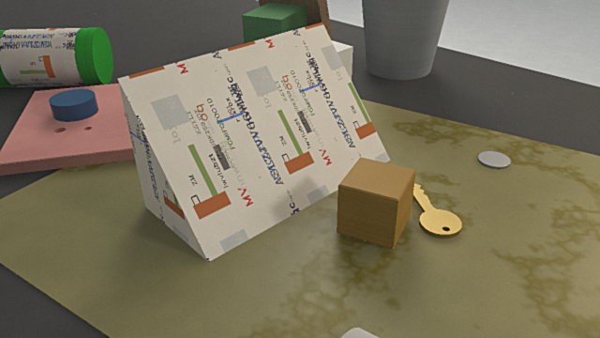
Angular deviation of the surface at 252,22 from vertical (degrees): 1°
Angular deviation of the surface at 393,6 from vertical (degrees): 7°
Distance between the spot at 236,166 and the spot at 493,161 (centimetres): 17 centimeters
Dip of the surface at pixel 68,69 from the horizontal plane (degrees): 85°
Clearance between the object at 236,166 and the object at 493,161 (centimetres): 6 centimeters
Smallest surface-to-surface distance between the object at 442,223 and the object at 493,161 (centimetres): 5 centimeters
